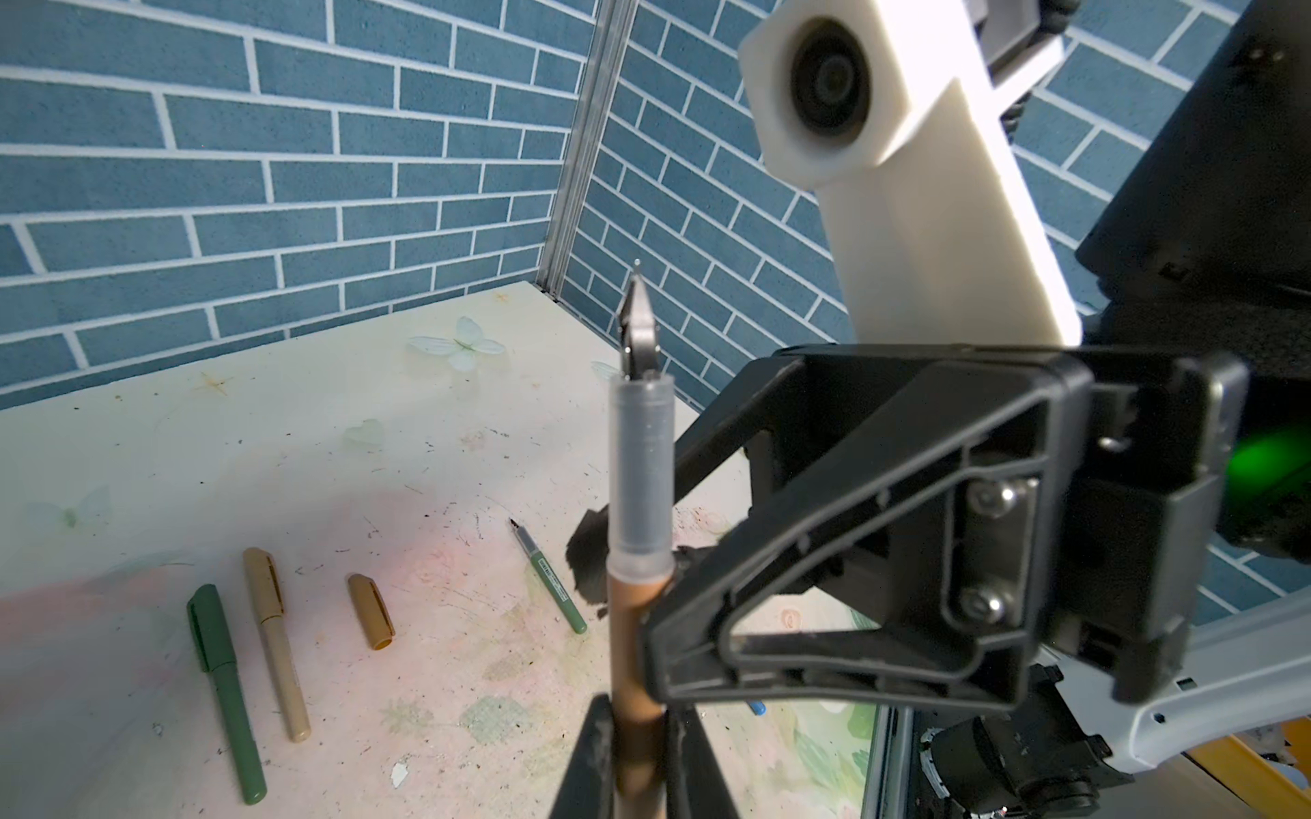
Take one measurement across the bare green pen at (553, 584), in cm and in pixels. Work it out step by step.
Physical size: about 12.3 cm
Opposite edges: (512, 519), (583, 633)
Apparent size = sqrt((583 - 512)^2 + (633 - 519)^2) = 134 px
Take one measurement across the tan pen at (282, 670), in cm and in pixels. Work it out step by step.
Physical size: about 13.8 cm
Opposite edges: (255, 548), (299, 741)
Apparent size = sqrt((299 - 255)^2 + (741 - 548)^2) = 198 px
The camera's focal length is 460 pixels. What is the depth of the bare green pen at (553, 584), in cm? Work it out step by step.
Distance = focal length * physical size / apparent size = 460 * 12.3 / 134 = 42.2 cm
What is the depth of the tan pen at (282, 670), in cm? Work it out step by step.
Distance = focal length * physical size / apparent size = 460 * 13.8 / 198 = 32.1 cm
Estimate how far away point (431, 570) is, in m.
0.394
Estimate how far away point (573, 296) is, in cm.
83.5
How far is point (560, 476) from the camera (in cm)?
51.8
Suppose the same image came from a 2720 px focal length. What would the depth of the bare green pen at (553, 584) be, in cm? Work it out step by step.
Distance = focal length * physical size / apparent size = 2720 * 12.3 / 134 = 249.7 cm
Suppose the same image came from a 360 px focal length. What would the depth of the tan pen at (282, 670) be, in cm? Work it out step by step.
Distance = focal length * physical size / apparent size = 360 * 13.8 / 198 = 25.1 cm
